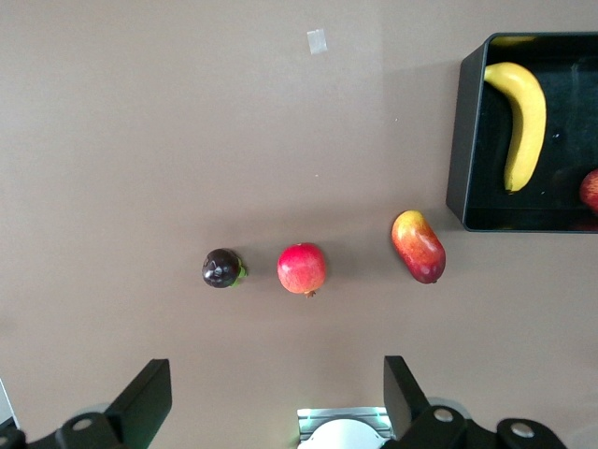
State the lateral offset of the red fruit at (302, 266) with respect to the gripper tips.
0.4 in right
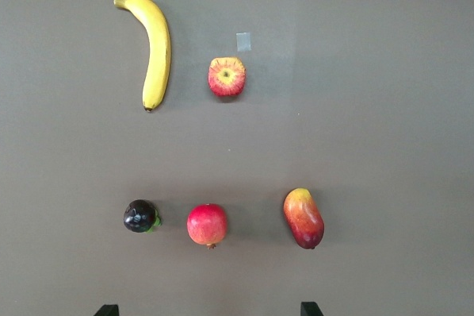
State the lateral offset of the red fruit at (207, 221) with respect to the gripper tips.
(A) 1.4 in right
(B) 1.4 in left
B
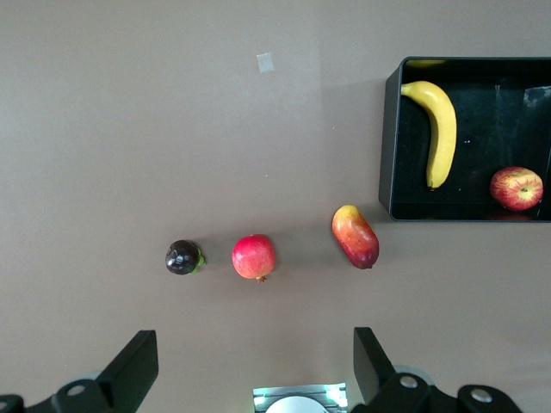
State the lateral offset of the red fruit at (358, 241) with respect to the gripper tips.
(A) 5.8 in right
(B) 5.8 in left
A
